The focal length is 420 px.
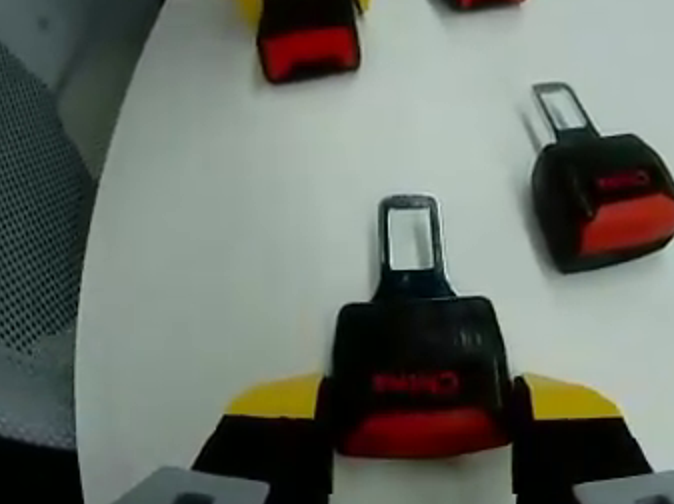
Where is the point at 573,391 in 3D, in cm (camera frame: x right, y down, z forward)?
(5.6, 3.6, 8.9)

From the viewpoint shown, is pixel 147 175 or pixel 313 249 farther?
pixel 147 175

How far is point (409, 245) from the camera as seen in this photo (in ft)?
0.496

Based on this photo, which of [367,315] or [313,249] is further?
[313,249]

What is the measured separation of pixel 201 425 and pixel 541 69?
23.4 centimetres

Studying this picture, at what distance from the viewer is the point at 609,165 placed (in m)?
0.125

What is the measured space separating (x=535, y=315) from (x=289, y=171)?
0.118 metres

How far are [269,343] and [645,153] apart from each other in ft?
0.512

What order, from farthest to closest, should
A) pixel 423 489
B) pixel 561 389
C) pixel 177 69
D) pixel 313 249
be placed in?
pixel 177 69 > pixel 313 249 > pixel 423 489 > pixel 561 389

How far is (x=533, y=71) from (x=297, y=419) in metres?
0.207

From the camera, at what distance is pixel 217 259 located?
167 mm

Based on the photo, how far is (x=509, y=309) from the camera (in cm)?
14.0

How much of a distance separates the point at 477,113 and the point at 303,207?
3.71 inches

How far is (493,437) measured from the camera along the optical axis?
4.12 inches

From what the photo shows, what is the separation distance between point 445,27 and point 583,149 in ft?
0.453

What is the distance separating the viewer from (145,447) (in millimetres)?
134

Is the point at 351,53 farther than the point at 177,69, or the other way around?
the point at 177,69

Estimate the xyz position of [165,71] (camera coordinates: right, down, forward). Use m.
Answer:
(-0.115, -0.112, 0.241)

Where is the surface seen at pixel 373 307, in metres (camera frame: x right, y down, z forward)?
(0.011, 0.017, 0.133)

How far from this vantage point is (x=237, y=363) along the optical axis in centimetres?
14.5

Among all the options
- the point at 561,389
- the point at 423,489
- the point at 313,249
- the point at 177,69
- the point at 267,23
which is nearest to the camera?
the point at 561,389

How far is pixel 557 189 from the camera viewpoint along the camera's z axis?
0.133 metres

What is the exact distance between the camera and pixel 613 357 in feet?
0.406
